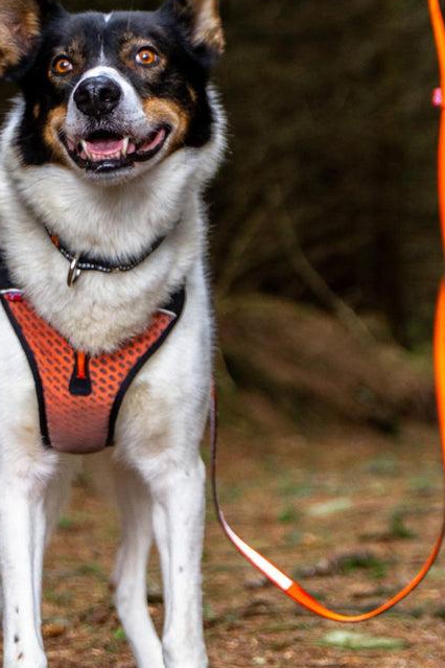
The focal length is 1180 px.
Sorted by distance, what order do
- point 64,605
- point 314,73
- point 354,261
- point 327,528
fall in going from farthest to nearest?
point 354,261 > point 314,73 > point 327,528 > point 64,605

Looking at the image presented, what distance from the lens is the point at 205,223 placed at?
3842 millimetres

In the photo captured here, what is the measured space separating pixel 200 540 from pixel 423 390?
12.5 m

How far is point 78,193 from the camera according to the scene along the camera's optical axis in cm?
348

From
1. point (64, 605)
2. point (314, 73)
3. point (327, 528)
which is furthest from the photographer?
point (314, 73)

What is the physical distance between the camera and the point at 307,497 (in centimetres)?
870

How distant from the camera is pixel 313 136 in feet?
46.9

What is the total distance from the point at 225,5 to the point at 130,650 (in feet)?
22.5

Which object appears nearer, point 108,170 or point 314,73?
point 108,170

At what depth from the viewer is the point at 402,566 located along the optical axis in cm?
588

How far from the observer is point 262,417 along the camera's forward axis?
12.9 metres

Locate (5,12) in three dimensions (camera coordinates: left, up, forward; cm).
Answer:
(67, 99, 362)

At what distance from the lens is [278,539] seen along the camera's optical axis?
689 centimetres

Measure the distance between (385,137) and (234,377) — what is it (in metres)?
5.07

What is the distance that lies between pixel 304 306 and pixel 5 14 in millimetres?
15303

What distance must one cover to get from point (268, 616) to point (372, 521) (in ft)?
9.01

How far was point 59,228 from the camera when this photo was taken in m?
3.48

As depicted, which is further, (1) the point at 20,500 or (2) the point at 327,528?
(2) the point at 327,528

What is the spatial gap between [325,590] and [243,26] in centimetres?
742

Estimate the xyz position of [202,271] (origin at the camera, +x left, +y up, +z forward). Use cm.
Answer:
(6, 20, 374)

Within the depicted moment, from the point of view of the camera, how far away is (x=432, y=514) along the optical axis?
7.69m

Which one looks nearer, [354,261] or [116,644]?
[116,644]

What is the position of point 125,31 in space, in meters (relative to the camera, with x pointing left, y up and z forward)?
(0.29, 0.92, 3.57)
